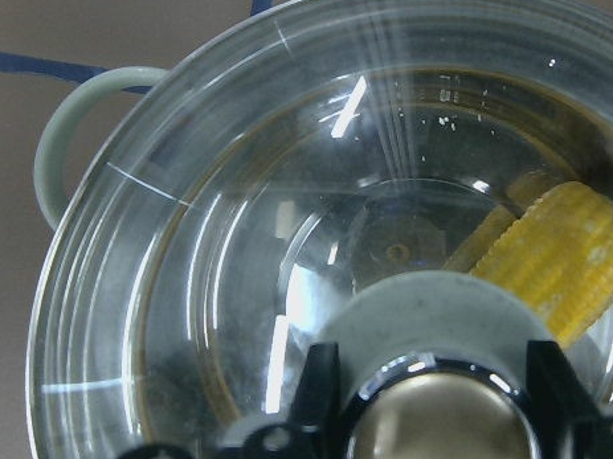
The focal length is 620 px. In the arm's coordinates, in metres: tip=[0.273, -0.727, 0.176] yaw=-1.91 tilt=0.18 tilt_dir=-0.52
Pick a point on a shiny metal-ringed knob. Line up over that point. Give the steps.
Shiny metal-ringed knob: at (437, 439)
Going straight down, the gripper lands at: (431, 374)
Gap right in the image ≈ -0.001 m
Gap up in the image ≈ -0.005 m
Image right, in the arm's axes = (cos(yaw), sin(yaw)) = (cos(-1.91), sin(-1.91)) = (-0.333, -0.943)
Image up, in the arm's axes = (-sin(yaw), cos(yaw)) = (0.943, -0.333)
Move = gap right × image right + gap up × image up = -0.001 × (-0.333, -0.943) + (-0.005) × (0.943, -0.333) = (-0.004, 0.003) m
Target = tip + move = (0.273, -0.727) + (-0.004, 0.003) = (0.269, -0.724) m
Length of the move = √((-0.004)² + 0.003²) = 0.005 m
Lined up before the move (within 0.02 m)? 0.005 < 0.02, so yes
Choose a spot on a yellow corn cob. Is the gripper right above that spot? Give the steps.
Yellow corn cob: at (564, 253)
Going straight down, the gripper lands at: (431, 374)
Gap right in the image ≈ 0.060 m
Gap up in the image ≈ 0.023 m
Image right, in the arm's axes = (cos(yaw), sin(yaw)) = (cos(-1.91), sin(-1.91)) = (-0.333, -0.943)
Image up, in the arm's axes = (-sin(yaw), cos(yaw)) = (0.943, -0.333)
Move = gap right × image right + gap up × image up = 0.060 × (-0.333, -0.943) + 0.023 × (0.943, -0.333) = (0.002, -0.064) m
Target = tip + move = (0.273, -0.727) + (0.002, -0.064) = (0.275, -0.791) m
Length of the move = √(0.002² + (-0.064)²) = 0.064 m
Lined up (within 0.02 m)? 0.064 ≥ 0.02, so no
